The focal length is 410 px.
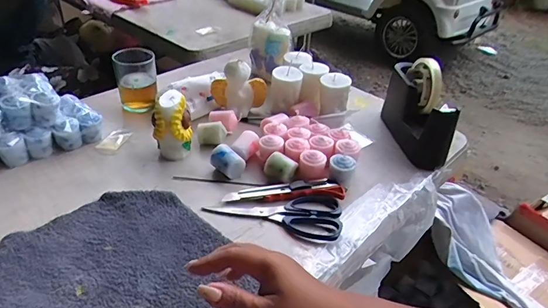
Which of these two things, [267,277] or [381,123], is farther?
[381,123]

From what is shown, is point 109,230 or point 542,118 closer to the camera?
point 109,230

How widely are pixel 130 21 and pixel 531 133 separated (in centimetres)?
222.9

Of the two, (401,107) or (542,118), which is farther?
(542,118)

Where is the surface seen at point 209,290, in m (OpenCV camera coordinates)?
(-0.053, 0.111, 0.332)

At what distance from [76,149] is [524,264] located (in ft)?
3.686

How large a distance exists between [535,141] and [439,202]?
69.88 inches

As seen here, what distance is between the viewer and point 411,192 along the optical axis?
603mm

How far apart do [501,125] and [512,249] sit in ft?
4.513

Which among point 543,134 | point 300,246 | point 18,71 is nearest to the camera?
point 300,246

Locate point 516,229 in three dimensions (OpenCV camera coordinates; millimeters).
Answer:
(729, 226, 1224)

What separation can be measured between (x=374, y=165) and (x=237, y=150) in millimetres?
219

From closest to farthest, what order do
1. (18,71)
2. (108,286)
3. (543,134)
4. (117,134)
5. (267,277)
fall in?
(267,277), (108,286), (117,134), (18,71), (543,134)

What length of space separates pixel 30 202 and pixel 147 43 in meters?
0.713

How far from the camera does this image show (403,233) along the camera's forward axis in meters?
0.667

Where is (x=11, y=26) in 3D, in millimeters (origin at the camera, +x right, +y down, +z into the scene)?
(-769, -374, 1193)

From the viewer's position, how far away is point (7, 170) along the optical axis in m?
0.613

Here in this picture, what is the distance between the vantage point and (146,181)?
1.969ft

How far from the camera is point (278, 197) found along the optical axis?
56.7cm

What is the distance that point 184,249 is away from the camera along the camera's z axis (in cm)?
48.9

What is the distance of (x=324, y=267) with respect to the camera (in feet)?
1.591

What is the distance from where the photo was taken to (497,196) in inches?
72.06

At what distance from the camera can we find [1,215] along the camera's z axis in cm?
53.0
